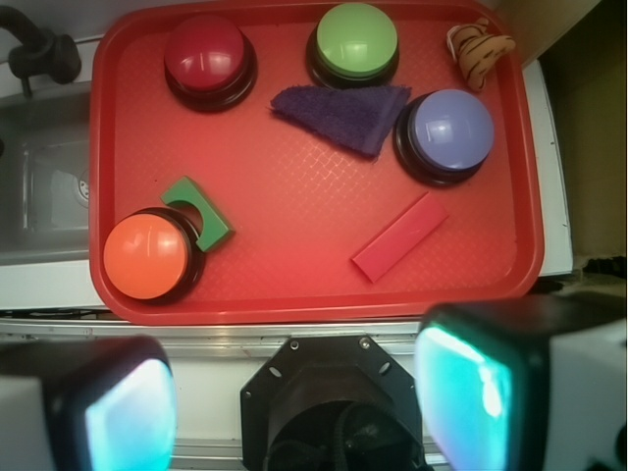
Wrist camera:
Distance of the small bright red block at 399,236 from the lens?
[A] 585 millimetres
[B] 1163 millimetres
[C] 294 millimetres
[C]
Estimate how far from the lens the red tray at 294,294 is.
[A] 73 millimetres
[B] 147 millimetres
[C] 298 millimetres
[C]
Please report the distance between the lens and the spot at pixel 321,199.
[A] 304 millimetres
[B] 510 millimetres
[A]
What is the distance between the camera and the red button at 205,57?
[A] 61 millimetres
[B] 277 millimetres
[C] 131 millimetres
[B]
